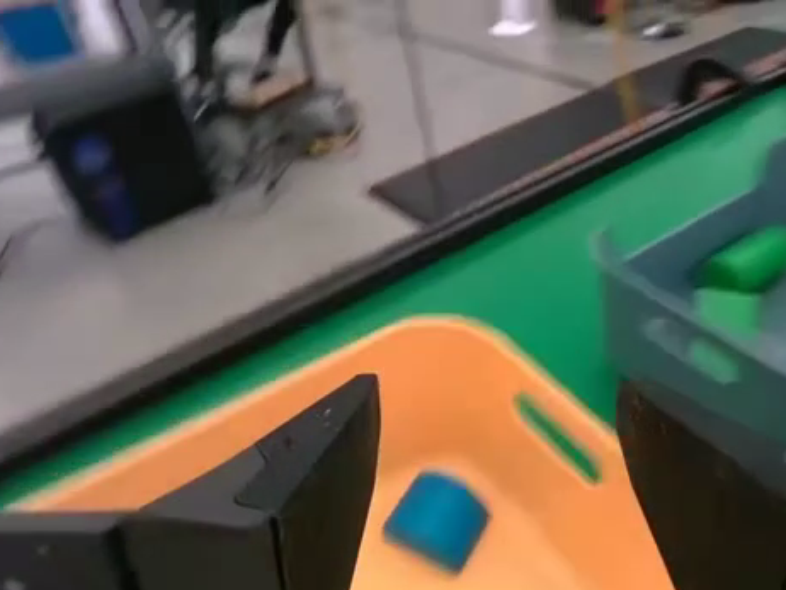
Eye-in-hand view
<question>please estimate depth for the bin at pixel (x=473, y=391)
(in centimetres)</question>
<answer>approx. 24.7 cm</answer>
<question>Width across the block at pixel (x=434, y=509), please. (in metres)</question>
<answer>approx. 0.039 m</answer>
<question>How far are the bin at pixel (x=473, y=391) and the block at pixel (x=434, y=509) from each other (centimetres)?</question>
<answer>approx. 5.4 cm</answer>
